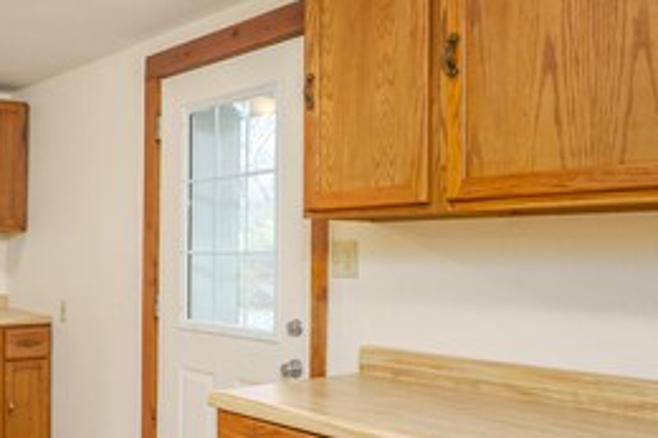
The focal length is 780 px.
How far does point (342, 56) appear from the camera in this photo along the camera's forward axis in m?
2.25

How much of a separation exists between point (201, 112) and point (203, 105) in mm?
45

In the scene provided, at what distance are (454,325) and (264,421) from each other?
683 millimetres

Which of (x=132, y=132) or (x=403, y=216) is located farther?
(x=132, y=132)

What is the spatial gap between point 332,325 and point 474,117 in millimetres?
986

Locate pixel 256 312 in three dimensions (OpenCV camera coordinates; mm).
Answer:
(-287, 361, 3018)

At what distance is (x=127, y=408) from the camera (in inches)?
140

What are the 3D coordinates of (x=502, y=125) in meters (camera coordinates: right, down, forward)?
(0.37, -0.21, 1.94)

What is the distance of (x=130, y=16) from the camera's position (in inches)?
127

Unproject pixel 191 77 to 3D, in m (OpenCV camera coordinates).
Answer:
(-0.60, -0.60, 3.32)

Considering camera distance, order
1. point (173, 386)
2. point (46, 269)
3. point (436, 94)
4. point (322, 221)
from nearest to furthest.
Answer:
point (436, 94) < point (322, 221) < point (173, 386) < point (46, 269)

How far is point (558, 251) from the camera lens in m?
2.20

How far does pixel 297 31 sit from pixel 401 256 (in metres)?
0.91

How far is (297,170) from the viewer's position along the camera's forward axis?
2.89m

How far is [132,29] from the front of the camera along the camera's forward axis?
3413 millimetres

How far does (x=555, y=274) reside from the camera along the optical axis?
220 centimetres

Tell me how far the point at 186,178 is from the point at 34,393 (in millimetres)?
1610

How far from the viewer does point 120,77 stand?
147 inches

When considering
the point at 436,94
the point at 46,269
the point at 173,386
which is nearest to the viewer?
the point at 436,94

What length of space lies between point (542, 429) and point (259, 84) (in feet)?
5.60

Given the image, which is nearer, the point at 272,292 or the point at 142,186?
the point at 272,292

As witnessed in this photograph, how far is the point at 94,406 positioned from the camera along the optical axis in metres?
3.76

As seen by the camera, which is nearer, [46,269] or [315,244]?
[315,244]
